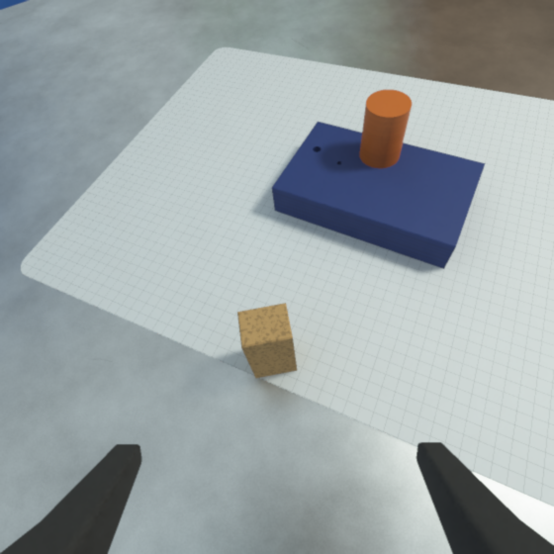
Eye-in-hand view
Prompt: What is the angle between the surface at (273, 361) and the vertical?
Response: 0 degrees

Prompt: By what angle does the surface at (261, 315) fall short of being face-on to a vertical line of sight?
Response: 0 degrees

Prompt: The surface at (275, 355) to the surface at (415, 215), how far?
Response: 15 cm

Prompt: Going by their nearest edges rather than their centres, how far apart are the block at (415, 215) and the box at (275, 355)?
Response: 10 cm

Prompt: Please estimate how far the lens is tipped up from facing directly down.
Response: 32 degrees

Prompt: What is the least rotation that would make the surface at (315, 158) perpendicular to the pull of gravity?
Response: 0 degrees

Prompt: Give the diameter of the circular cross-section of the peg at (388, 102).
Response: 3 cm

